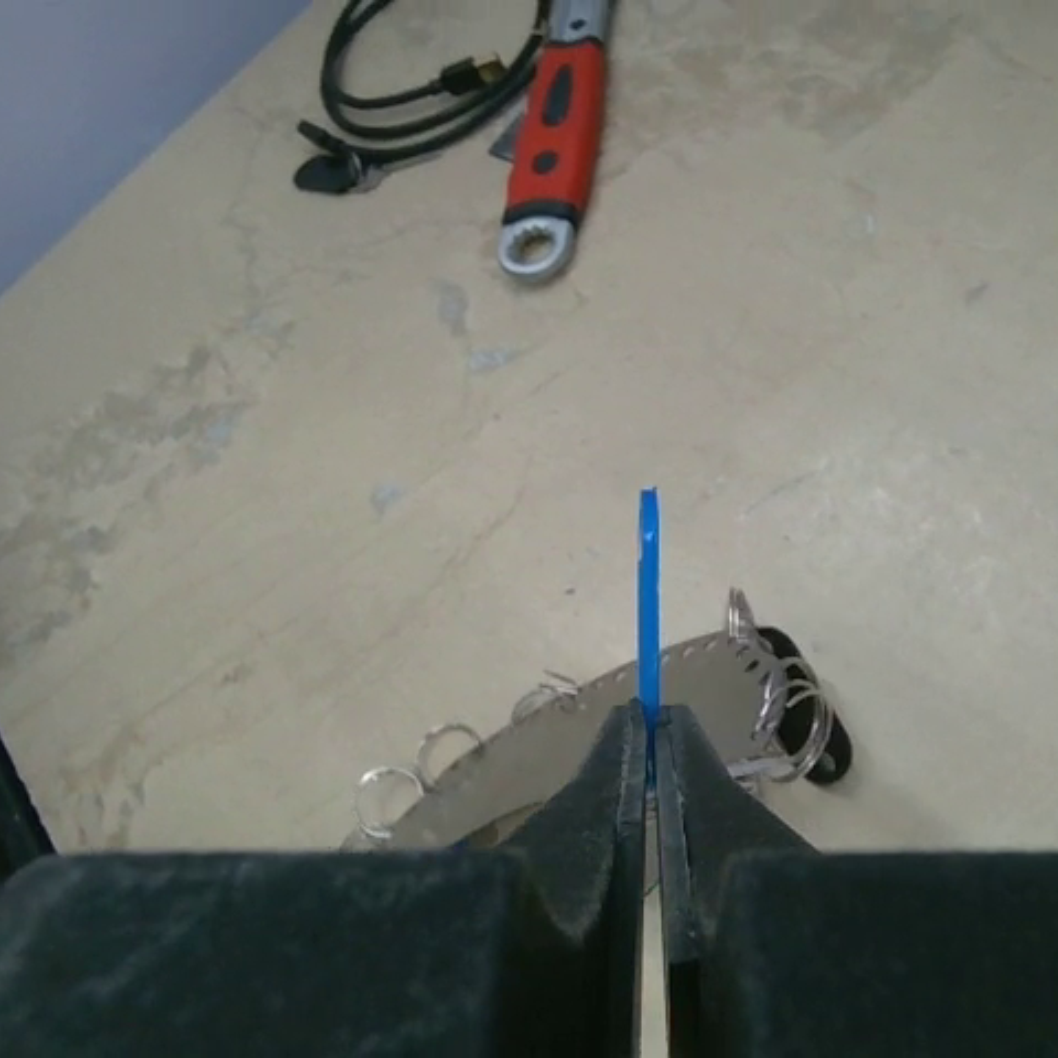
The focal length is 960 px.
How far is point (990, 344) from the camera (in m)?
0.320
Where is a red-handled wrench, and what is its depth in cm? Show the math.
Position in the image: (560, 133)
Endpoints: (521, 131), (599, 147)
Apparent size = √((599 - 521)² + (147 - 131)²) = 80 px
Real size ≈ 3.6 cm
Distance from the camera = focal length × real size / apparent size = 960 × 3.6 / 80 = 43.2 cm
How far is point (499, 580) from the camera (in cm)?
34.3
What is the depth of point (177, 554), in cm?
40.4
